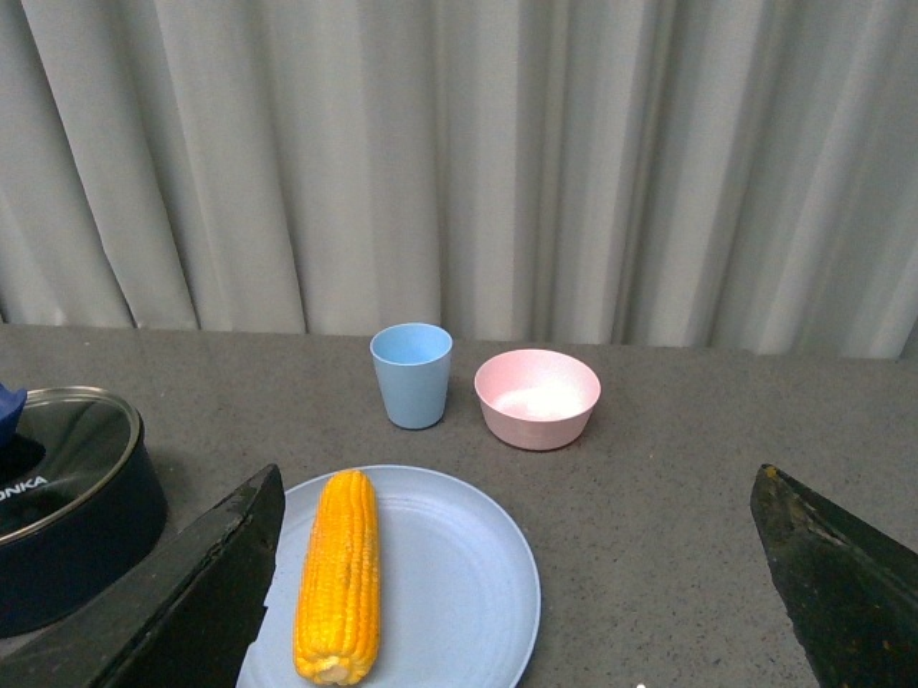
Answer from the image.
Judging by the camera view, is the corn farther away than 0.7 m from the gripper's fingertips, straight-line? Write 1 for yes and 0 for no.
0
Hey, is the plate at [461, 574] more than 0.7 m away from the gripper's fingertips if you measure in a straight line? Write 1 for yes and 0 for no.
0
